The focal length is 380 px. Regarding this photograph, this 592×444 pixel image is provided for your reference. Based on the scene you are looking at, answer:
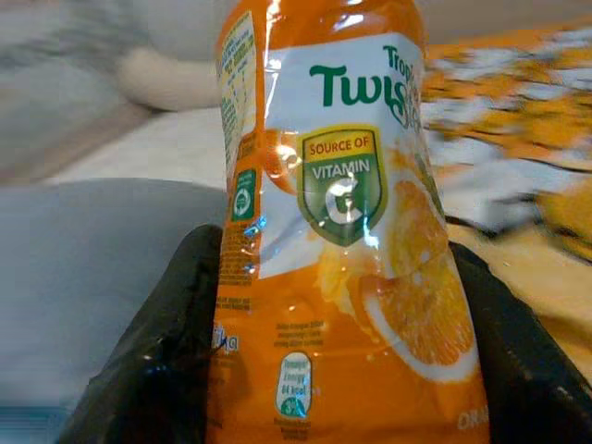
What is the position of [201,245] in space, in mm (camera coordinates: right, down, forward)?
(-19, 6, 76)

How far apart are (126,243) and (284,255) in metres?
0.243

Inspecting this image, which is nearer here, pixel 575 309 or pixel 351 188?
pixel 351 188

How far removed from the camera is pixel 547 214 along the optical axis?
25.0cm

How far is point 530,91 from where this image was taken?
0.584 m

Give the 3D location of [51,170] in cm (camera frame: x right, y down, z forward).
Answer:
(-62.0, -11.9, 94.4)

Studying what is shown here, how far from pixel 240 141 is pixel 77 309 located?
21.5 centimetres

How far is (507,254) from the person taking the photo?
0.759ft

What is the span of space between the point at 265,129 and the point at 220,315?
3.5 centimetres

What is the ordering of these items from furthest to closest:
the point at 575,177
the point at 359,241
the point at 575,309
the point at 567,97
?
1. the point at 567,97
2. the point at 575,177
3. the point at 575,309
4. the point at 359,241

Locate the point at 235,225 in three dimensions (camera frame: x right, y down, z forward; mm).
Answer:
(-11, 1, 70)

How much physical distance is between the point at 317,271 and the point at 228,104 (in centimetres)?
4.3

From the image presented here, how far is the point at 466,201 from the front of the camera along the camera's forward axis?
0.277 metres

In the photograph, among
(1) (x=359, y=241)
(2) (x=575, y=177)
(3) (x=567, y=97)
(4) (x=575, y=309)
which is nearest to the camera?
(1) (x=359, y=241)

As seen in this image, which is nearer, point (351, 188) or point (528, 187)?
point (351, 188)

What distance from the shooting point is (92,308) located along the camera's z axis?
0.761 feet

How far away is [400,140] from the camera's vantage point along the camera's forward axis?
0.069m

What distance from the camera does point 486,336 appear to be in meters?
0.064

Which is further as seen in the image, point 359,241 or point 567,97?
point 567,97

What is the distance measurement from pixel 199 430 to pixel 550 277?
22.2cm

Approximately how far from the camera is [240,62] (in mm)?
78

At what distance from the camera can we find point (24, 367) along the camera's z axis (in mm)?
220

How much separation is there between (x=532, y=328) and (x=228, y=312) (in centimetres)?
5.0
